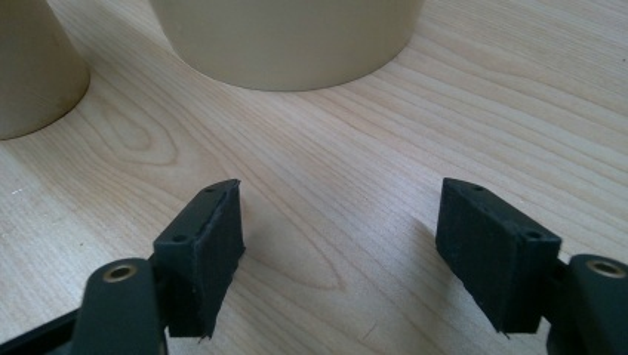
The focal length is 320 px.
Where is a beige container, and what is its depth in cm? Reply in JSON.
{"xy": [267, 45], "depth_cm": 12.0}
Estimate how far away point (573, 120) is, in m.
0.132
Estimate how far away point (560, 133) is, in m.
0.128
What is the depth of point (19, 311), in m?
0.095
